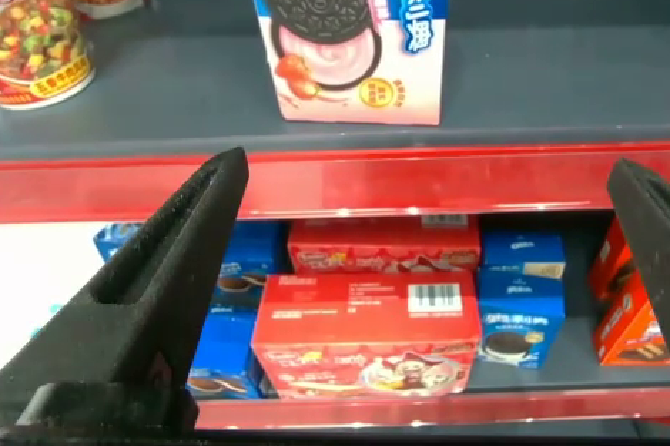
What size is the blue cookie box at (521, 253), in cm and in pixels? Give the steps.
Real size ~ 8.7 cm
Endpoints: (484, 252), (564, 256)
Apparent size = sqrt((564 - 484)**2 + (256 - 252)**2) = 80 px
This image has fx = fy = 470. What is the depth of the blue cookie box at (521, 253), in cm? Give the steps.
Distance from the camera = focal length * real size / apparent size = 470 * 8.7 / 80 = 51.1 cm
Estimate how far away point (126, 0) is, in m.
0.365
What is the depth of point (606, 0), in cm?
37.7
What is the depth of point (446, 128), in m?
0.259
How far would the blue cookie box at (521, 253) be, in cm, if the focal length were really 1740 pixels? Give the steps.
Distance from the camera = focal length * real size / apparent size = 1740 * 8.7 / 80 = 189.2 cm
